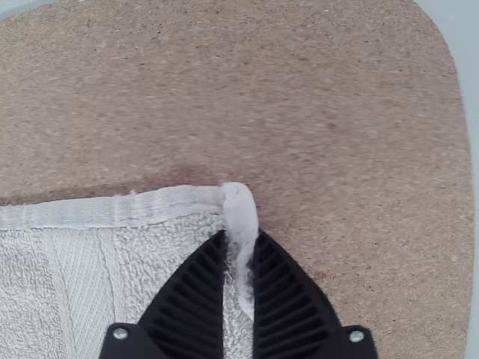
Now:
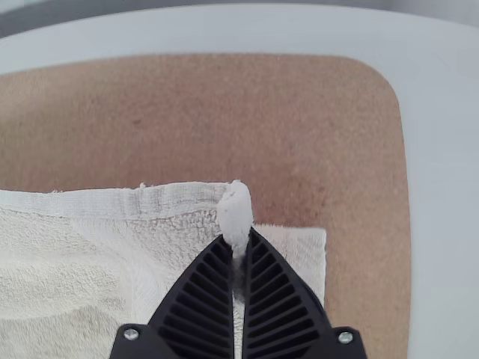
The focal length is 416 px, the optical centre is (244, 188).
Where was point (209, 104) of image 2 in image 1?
[79, 113]
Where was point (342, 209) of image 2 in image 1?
[356, 307]
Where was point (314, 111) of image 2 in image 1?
[295, 104]
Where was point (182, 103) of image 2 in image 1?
[36, 119]
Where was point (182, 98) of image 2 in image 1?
[35, 108]
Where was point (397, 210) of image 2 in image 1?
[451, 291]
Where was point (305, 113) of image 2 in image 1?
[275, 109]
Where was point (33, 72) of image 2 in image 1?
out of view
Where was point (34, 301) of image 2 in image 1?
out of view
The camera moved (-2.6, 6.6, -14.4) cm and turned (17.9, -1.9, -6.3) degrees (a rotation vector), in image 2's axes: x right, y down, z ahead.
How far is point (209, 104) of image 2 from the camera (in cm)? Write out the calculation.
Match in image 1: (79, 113)
Lens distortion: too large to triangulate
Depth by eye ≈ 27.4 cm
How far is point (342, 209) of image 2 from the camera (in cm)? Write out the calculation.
Match in image 1: (356, 307)
Lens distortion: too large to triangulate
Depth by eye ≈ 24.9 cm
